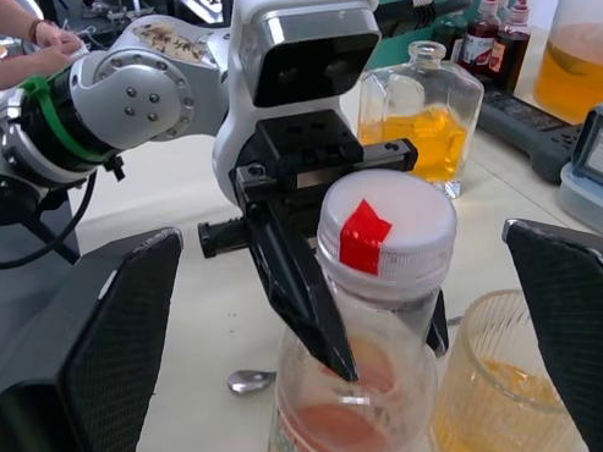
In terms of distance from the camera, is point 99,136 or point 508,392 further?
point 99,136

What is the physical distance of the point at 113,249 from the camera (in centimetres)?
8.0

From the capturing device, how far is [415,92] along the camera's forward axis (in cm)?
39.4

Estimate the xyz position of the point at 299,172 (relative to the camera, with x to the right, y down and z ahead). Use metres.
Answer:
(-0.001, -0.021, 0.188)

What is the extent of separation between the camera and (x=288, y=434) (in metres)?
0.17

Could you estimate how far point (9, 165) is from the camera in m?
0.28

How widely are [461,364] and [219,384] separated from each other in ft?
0.49

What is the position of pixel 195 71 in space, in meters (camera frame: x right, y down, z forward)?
(-0.059, -0.086, 0.261)

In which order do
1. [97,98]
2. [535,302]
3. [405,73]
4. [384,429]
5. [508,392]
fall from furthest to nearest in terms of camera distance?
[405,73] → [97,98] → [508,392] → [384,429] → [535,302]

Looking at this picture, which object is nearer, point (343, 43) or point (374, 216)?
point (374, 216)

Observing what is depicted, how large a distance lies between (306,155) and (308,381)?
3.41 inches

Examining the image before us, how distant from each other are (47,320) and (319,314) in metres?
0.10

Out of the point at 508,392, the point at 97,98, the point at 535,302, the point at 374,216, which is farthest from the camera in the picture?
the point at 97,98

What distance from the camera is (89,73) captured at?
0.26 metres

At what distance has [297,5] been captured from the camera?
0.516 feet

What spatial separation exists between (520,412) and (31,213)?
29.7cm

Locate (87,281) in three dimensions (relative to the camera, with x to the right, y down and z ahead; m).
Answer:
(-0.032, 0.008, 0.071)

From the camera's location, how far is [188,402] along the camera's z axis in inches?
11.49

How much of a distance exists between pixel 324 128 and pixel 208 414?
0.18 meters

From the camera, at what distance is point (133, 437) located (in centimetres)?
7.6

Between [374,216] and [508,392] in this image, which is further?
[508,392]

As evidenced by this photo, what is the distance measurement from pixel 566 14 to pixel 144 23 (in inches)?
19.32

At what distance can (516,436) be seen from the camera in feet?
0.68
